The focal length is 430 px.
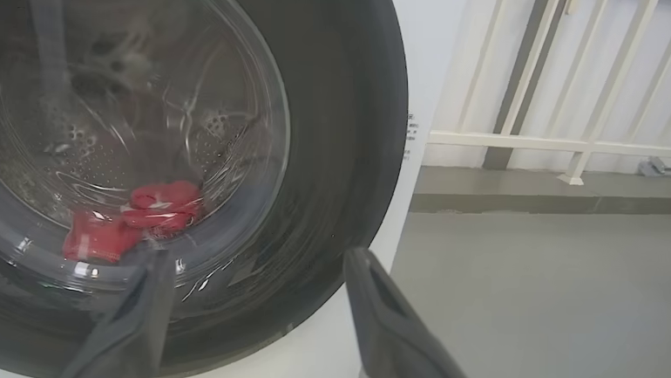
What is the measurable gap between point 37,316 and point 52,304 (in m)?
0.017

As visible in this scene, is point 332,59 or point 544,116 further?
point 544,116

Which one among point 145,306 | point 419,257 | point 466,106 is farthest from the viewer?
point 466,106

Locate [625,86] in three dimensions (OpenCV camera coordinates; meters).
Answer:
(1.048, -0.368, 1.745)

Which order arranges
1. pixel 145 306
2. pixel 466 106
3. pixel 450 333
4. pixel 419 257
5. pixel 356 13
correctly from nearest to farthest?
1. pixel 145 306
2. pixel 356 13
3. pixel 450 333
4. pixel 419 257
5. pixel 466 106

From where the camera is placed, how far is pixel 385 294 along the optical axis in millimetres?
87

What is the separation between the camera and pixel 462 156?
1825mm

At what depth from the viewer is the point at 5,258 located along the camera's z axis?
34.1 cm

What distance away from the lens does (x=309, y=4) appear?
315 millimetres

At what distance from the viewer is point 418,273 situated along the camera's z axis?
1.146 m

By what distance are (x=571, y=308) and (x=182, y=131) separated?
1.076 meters

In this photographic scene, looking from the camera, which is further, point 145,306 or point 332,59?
point 332,59

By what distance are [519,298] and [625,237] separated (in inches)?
27.68

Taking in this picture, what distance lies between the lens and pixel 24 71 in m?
0.341

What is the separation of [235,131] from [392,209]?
184mm

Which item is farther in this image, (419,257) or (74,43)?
(419,257)

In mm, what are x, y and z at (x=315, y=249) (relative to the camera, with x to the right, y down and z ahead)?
(-18, 58, 403)

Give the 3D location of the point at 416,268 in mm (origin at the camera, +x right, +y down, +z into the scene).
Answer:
(211, 213, 1170)

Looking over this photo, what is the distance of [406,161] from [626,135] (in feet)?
5.777

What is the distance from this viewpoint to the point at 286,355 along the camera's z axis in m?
0.505

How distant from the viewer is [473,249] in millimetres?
1325

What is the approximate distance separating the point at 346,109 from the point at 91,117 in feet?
0.821

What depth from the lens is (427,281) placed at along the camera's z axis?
3.681ft
